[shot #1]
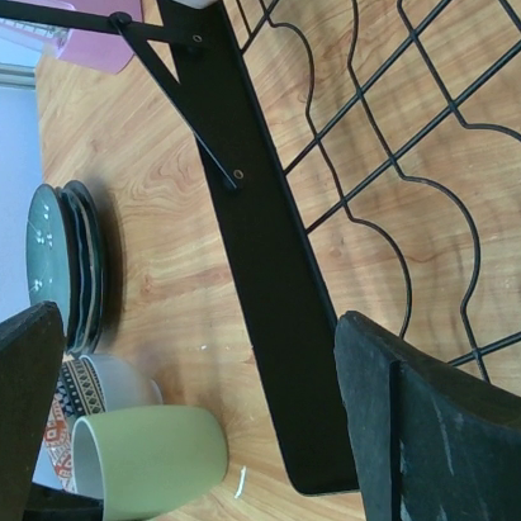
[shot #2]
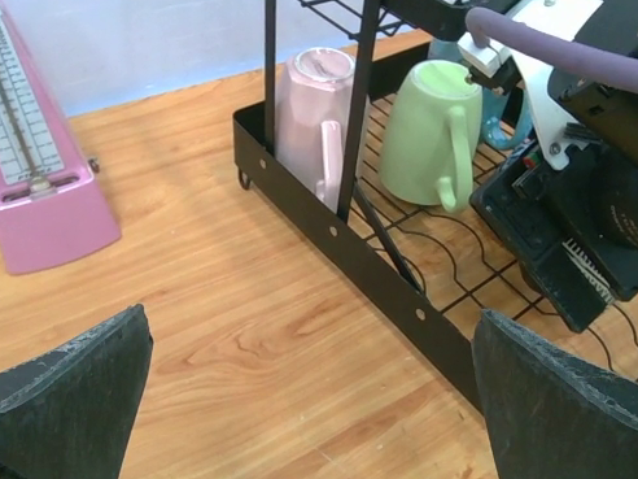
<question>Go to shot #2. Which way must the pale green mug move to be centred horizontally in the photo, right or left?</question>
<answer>Left.</answer>
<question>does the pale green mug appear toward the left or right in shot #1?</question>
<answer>Left.</answer>
